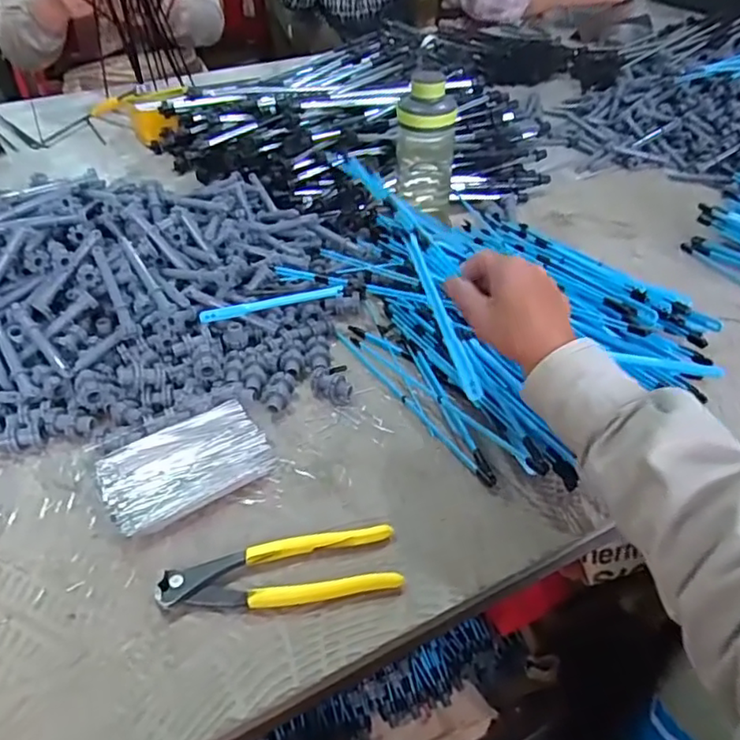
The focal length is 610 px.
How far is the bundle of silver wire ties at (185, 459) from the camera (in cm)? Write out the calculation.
Edge pixels: (107, 510), (264, 431)
Physical span across the line of sight ≈ 14.5 cm
Apparent span = √((264 - 107)² + (510 - 431)²) = 176 px
Depth = focal length · physical span / apparent span = 610 · 14.5 / 176 = 50.3 cm
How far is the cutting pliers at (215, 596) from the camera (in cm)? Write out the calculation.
Edge pixels: (161, 576), (390, 538)
Physical span across the line of sight ≈ 16.4 cm
Apparent span = √((390 - 161)² + (576 - 538)²) = 232 px
Depth = focal length · physical span / apparent span = 610 · 16.4 / 232 = 43.1 cm
